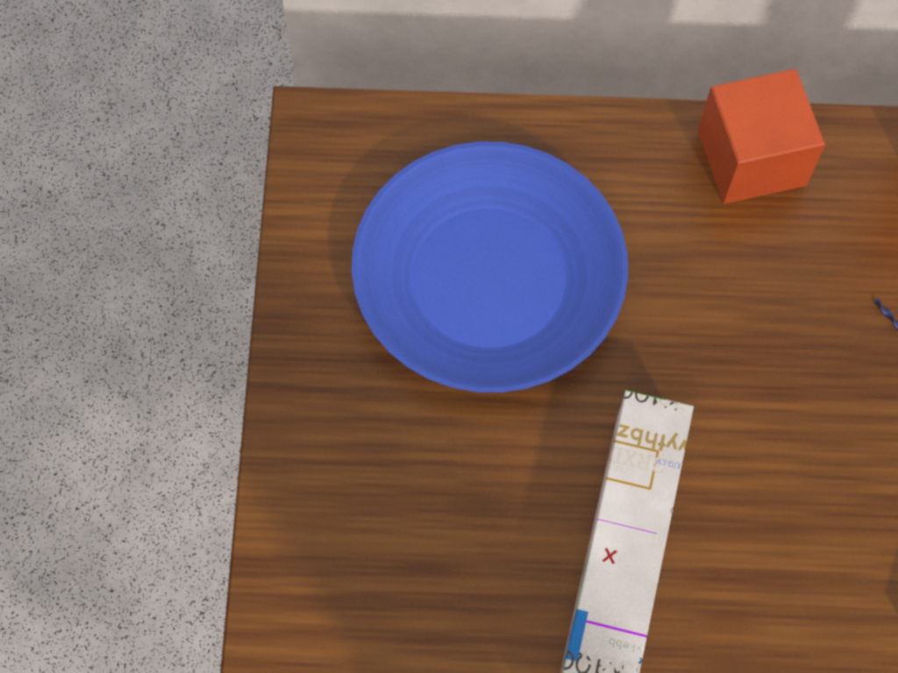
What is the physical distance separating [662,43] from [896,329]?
0.319m

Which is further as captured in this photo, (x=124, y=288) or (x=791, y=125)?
(x=124, y=288)

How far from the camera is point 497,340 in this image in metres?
0.921

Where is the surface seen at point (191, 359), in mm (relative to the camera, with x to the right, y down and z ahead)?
(-291, 26, 1765)

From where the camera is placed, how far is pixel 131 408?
1.742 m

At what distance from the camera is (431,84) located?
3.953 ft

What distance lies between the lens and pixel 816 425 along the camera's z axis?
0.906 m

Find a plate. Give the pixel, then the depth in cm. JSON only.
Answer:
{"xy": [489, 266], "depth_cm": 93.9}

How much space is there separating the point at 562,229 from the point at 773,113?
0.142 meters

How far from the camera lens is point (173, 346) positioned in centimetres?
177.1

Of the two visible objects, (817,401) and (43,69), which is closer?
(817,401)

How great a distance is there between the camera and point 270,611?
864mm

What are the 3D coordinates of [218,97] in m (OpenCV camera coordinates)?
(-0.279, -0.290, 1.894)

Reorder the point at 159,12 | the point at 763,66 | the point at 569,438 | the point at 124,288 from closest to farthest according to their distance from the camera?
1. the point at 569,438
2. the point at 763,66
3. the point at 124,288
4. the point at 159,12

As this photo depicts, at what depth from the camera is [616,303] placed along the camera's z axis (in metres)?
0.909

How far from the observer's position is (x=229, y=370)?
176.0cm

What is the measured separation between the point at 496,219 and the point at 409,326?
0.091m

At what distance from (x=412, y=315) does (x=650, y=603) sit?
0.735 ft
